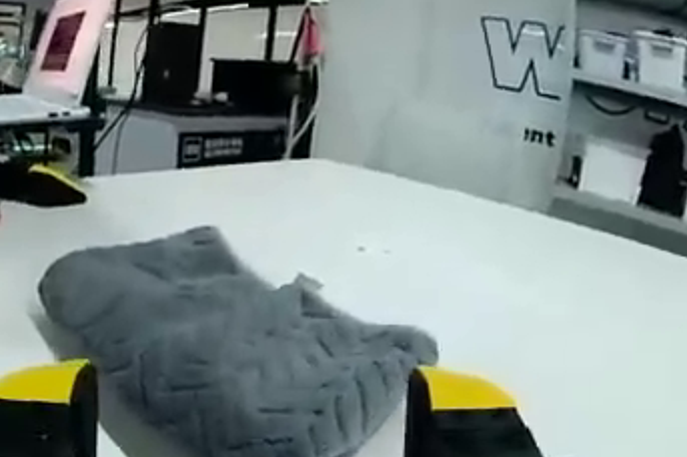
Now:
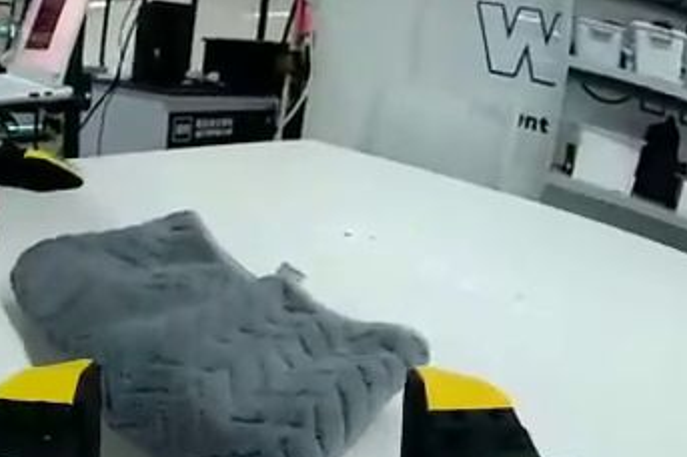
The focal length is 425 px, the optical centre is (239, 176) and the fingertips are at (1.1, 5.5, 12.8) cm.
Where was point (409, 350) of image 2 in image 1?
[421, 349]
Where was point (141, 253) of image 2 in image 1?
[167, 265]
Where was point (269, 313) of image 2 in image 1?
[290, 318]
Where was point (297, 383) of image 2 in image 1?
[319, 379]
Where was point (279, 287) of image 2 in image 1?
[297, 295]
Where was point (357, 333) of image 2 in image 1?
[372, 335]
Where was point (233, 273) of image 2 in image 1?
[254, 283]
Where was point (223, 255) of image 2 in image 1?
[243, 267]
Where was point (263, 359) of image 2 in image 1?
[287, 359]
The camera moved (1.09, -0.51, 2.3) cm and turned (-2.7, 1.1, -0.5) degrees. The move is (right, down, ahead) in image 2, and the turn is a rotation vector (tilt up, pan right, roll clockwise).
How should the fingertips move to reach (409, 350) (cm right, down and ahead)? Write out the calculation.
Same point in image 1: (421, 349)
Lens distortion: too large to triangulate
Depth by eye ≈ 26.2 cm
Right of the camera ≈ 11.8 cm
Down from the camera ≈ 12.1 cm
Offset = (right, down, depth) - fingertips = (11.8, 12.1, 26.2) - (1.1, 5.5, 12.8) = (10.7, 6.6, 13.4) cm
Between the fingers? no
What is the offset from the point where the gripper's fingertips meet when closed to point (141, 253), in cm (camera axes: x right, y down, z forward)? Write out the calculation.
Same point in image 1: (167, 265)
Lens distortion: small
Corrected for the turn = (167, 265) rotated by (2.7, -1.1, 0.5) degrees = (159, 244)
Parallax in x = 159 - 141 = 18 px
Pixels from centre = 159 - 239 = -80 px
Depth = (focal length × move right - pixels from centre × move ahead) / parallax = (425 × 1.09 - (-80) × 2.3) / 18 = (463.25 - (-184)) / 18 = 647.25 / 18 = 36.0 cm
Right of the camera ≈ -8.6 cm
Down from the camera ≈ 6.7 cm
Offset = (right, down, depth) - fingertips = (-8.6, 6.7, 36.0) - (1.1, 5.5, 12.8) = (-9.7, 1.2, 23.2) cm
Between the fingers? no
